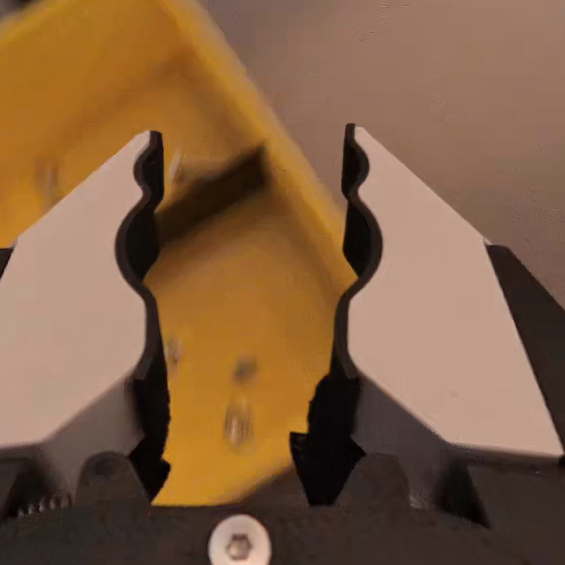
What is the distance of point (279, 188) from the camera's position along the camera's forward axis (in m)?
0.35

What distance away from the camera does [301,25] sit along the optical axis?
1.201 ft

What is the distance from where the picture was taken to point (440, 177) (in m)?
0.35

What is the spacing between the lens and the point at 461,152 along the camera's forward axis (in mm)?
346

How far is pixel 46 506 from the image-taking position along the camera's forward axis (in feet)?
0.24

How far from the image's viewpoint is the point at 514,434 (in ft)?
0.23

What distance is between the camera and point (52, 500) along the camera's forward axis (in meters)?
0.07

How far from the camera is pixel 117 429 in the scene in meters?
0.07

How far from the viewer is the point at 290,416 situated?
348mm
